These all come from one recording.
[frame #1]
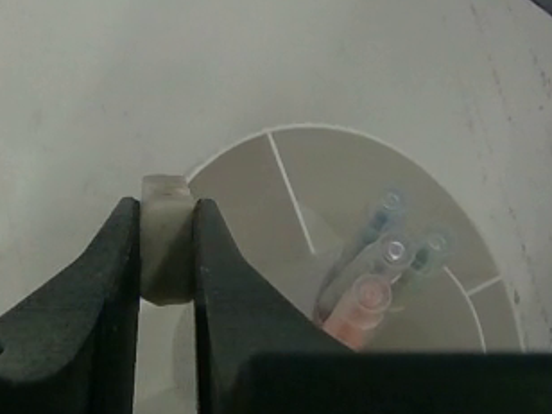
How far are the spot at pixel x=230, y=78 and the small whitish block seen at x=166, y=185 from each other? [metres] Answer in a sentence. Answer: The distance is about 0.200 meters.
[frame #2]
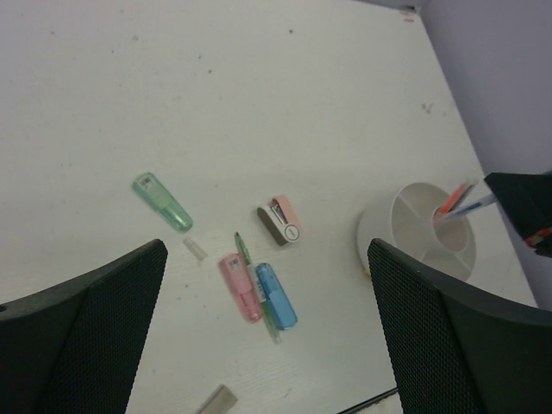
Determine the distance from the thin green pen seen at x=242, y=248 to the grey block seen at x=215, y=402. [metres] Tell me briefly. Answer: Straight line: 0.171 meters.
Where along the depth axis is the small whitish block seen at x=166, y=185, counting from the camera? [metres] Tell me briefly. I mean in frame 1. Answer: About 0.146 meters.
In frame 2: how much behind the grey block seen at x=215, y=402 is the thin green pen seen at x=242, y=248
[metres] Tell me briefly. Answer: 0.072 meters, approximately.
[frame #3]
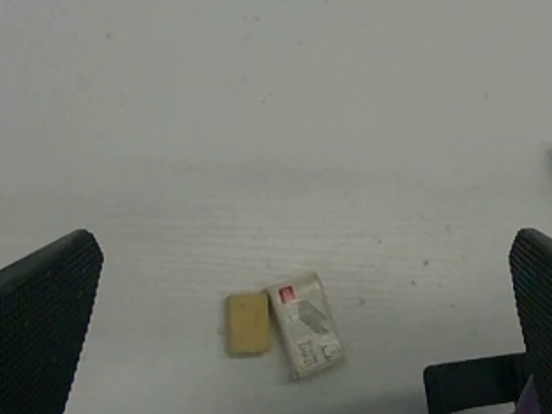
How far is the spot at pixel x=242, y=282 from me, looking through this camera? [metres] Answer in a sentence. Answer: The depth is 0.404 meters.
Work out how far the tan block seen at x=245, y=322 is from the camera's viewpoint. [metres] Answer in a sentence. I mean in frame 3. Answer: The depth is 0.387 meters.
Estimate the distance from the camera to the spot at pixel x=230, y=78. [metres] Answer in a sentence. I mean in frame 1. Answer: Its depth is about 0.338 meters.
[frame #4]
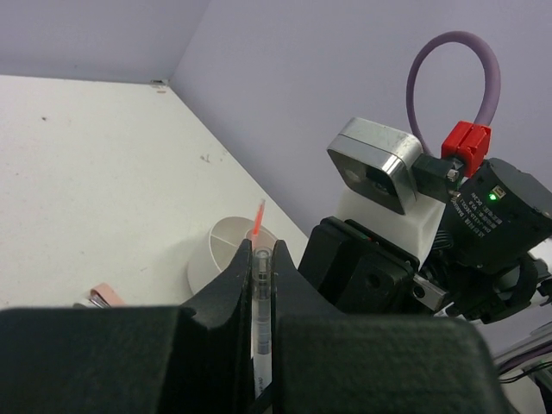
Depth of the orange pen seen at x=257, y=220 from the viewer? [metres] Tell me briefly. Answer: Depth: 0.488 meters.
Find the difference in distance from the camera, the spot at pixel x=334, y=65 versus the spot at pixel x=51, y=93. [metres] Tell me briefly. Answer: by 0.117 meters
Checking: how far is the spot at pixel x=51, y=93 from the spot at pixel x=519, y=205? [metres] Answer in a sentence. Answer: It comes to 0.722 meters.
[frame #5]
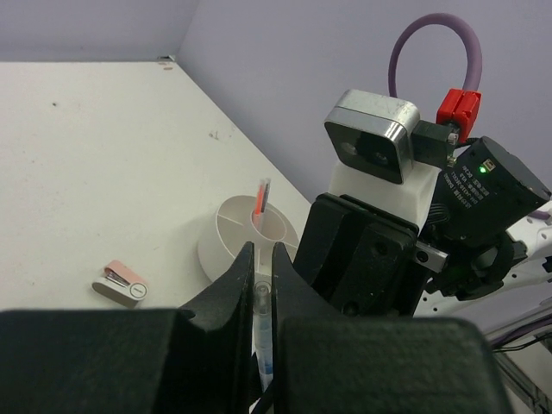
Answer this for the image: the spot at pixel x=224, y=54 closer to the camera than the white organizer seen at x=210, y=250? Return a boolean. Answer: false
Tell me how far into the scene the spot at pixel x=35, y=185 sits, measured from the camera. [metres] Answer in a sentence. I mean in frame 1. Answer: The depth is 0.278 meters.
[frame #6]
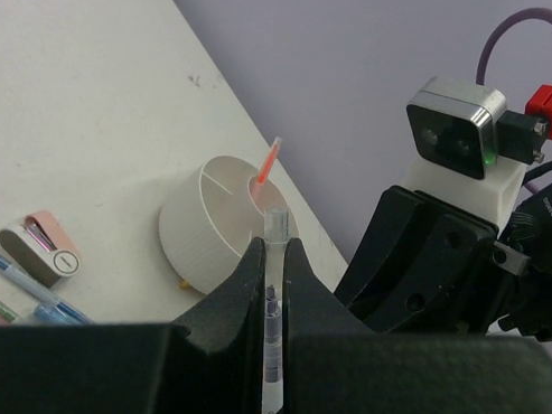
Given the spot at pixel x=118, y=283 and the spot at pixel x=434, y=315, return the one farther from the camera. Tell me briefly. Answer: Farther: the spot at pixel x=118, y=283
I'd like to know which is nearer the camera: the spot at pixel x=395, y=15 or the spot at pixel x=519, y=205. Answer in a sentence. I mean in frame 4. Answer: The spot at pixel x=519, y=205 is nearer.
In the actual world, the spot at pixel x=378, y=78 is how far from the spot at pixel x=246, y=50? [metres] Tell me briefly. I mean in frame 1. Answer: Straight line: 0.083 meters.
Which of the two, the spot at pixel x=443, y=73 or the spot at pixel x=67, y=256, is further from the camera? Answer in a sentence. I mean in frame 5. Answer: That would be the spot at pixel x=443, y=73.
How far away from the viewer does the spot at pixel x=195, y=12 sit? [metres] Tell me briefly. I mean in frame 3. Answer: Somewhere near 0.439 meters.
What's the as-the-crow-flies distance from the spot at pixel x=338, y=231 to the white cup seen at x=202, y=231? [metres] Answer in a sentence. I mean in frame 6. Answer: It's about 0.436 meters.
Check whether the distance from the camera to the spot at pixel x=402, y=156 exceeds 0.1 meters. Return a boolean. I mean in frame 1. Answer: true
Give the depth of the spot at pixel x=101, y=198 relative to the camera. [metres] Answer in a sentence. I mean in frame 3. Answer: The camera is 0.398 meters from the spot at pixel x=101, y=198.
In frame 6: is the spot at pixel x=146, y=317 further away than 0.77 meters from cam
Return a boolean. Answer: false
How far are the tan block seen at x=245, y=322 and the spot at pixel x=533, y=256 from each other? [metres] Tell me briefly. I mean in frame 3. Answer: Roughly 0.273 meters in a straight line.
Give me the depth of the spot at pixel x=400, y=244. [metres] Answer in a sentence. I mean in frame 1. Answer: The camera is 0.154 meters from the spot at pixel x=400, y=244.
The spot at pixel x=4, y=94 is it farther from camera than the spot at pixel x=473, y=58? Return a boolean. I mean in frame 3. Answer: false
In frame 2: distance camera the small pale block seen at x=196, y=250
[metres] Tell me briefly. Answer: Around 0.407 meters.
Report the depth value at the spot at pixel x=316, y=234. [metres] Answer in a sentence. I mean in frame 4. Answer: I'd say 0.186 meters.
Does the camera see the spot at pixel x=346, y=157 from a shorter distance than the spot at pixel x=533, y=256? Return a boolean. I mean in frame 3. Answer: false
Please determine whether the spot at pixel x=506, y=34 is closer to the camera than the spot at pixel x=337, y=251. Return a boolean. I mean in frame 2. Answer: false
